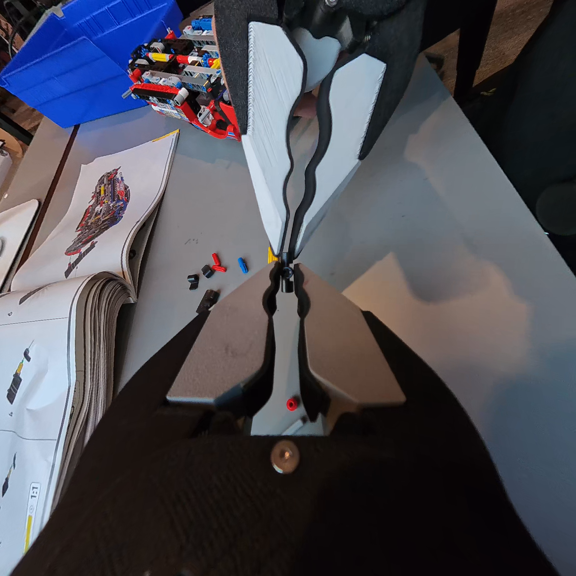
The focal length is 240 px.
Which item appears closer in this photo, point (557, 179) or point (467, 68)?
point (557, 179)

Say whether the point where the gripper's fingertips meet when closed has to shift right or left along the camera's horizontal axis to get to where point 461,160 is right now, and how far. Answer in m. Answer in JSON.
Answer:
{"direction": "right", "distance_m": 0.139}

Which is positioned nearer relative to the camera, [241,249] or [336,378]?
[336,378]

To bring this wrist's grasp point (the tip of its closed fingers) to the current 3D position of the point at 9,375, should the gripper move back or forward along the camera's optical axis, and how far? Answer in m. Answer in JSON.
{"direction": "forward", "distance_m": 0.059}

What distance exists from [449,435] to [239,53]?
154mm

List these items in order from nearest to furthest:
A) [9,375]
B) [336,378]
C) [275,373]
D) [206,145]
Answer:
1. [336,378]
2. [275,373]
3. [9,375]
4. [206,145]

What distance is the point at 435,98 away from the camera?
22.4cm

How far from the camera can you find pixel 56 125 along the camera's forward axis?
55.1 cm

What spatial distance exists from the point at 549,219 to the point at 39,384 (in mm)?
389

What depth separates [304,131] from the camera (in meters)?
0.267

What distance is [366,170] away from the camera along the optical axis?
0.221 m

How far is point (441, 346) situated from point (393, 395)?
11.1 centimetres

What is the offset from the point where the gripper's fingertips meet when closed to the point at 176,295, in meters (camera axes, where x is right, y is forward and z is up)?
(-0.111, 0.089, -0.023)

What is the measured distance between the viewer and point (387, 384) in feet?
0.223

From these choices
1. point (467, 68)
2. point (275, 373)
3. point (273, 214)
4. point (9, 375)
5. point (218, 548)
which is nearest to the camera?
point (218, 548)

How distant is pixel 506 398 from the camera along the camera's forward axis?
0.133 m

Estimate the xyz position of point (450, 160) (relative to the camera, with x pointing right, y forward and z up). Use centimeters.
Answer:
(13.2, 19.7, 10.4)

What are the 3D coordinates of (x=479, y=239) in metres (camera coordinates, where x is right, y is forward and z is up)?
(0.133, 0.168, 0.034)

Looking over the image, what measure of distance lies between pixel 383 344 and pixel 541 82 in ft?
0.690

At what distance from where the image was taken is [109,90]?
0.408 metres

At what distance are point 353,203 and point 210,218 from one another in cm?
15.2

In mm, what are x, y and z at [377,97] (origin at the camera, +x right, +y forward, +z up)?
(43, 116, 92)

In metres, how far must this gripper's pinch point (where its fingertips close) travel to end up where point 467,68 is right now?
0.587

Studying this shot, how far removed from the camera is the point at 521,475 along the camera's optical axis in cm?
12.0

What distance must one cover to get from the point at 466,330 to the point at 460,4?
0.974 ft

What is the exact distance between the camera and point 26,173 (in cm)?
50.2

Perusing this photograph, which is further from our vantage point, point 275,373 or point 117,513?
point 275,373
